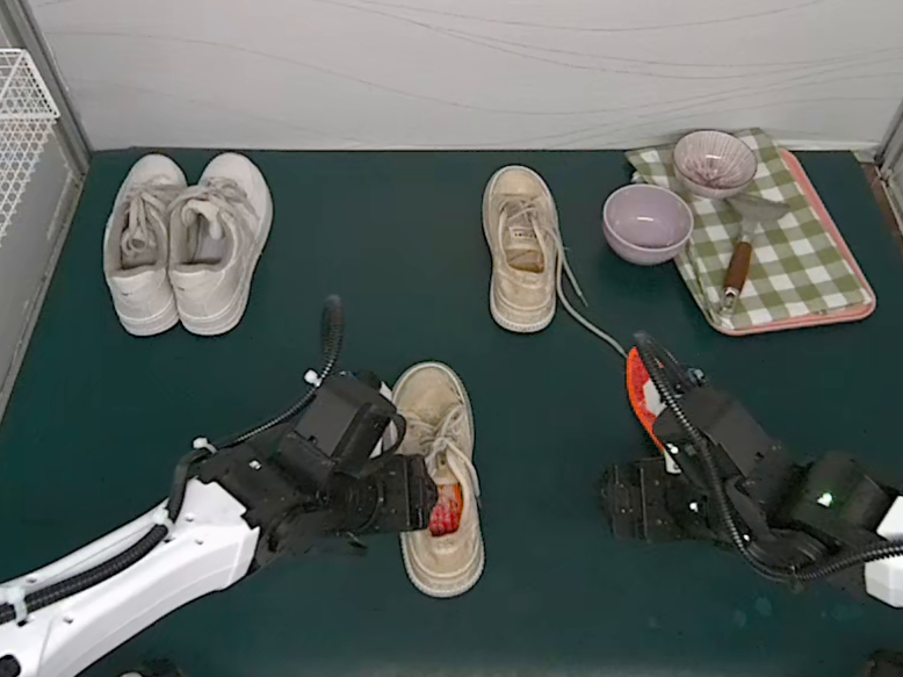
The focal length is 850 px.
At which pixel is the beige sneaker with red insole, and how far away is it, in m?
(519, 203), 1.079 m
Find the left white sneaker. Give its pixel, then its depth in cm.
(137, 249), 104.0 cm
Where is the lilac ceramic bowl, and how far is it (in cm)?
(644, 223), 112.5 cm
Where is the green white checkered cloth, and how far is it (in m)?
(779, 272), 1.102 m
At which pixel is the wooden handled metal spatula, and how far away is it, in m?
(755, 215), 1.136 m
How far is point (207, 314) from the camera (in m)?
1.011
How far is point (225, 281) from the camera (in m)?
1.004
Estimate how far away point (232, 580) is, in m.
0.577
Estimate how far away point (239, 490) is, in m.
0.606
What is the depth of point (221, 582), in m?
0.564
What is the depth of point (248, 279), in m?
1.088
